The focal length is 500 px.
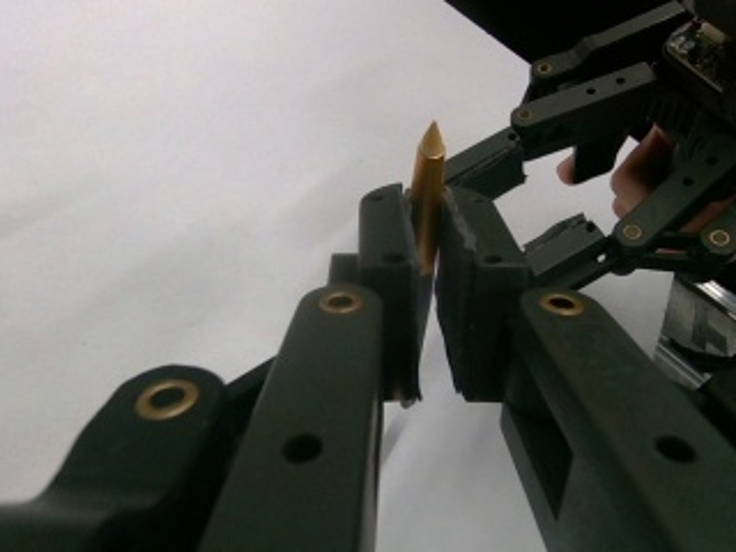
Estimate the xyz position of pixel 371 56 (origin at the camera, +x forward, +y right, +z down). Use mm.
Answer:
(388, 3, -171)

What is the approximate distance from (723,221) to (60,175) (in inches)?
10.24

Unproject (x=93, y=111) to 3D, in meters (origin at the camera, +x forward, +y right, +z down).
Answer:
(0.260, -0.139, -0.084)

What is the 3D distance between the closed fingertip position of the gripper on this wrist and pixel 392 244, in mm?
20

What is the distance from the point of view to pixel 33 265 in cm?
20.3

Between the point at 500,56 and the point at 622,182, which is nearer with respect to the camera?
the point at 622,182

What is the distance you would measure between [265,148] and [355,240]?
0.076 m

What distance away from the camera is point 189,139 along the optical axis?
0.892 feet

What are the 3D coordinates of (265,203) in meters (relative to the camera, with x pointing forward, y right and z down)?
(0.264, -0.053, -0.038)

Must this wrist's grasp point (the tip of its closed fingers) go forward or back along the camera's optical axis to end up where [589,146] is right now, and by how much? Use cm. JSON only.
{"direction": "forward", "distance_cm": 8.5}

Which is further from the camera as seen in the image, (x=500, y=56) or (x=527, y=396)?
(x=500, y=56)

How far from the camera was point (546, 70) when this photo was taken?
18.6 centimetres

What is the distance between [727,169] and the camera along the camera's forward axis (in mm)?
142

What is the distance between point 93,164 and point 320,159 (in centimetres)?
11.8

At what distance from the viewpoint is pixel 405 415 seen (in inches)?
8.72

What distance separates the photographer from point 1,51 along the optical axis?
0.856 feet

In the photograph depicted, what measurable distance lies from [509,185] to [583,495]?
0.472 ft

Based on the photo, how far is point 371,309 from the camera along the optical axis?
0.075 metres

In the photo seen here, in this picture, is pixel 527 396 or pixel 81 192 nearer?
pixel 527 396

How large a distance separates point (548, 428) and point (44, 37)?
32.3 cm

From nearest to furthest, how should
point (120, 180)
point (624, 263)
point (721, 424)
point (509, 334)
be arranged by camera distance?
point (721, 424) → point (509, 334) → point (624, 263) → point (120, 180)

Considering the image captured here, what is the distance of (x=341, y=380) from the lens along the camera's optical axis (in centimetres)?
6.1

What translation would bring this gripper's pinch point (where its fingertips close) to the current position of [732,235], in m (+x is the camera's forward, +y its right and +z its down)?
(0.029, 0.094, -0.007)

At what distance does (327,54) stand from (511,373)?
34.1cm

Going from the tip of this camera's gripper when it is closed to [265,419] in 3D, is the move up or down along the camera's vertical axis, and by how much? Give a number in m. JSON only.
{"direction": "down", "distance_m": 0.020}

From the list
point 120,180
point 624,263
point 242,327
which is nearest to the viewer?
point 624,263

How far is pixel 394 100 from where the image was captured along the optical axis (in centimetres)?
36.3
